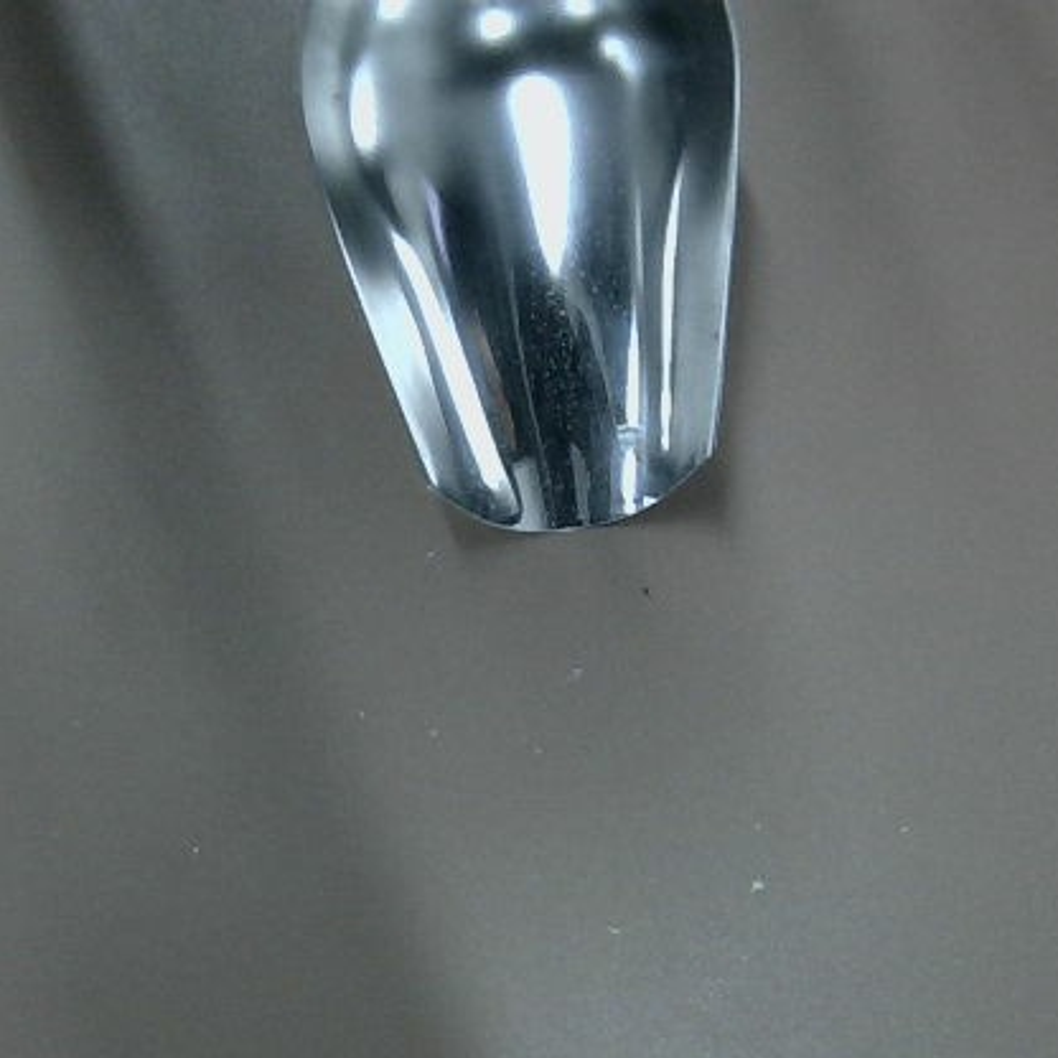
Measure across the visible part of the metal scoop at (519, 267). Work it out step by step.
True size ≈ 8.8 cm
Endpoints: (347, 267), (731, 267)
Size in pixels = 731 - 347 = 384 px
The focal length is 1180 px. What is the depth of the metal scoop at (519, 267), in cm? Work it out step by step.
Depth = focal length * true size / size in pixels = 1180 * 8.8 / 384 = 27.0 cm
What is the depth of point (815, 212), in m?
0.30
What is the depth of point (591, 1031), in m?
0.30
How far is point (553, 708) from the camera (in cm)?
29.9
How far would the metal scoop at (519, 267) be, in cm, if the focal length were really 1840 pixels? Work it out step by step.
Depth = focal length * true size / size in pixels = 1840 * 8.8 / 384 = 42.2 cm
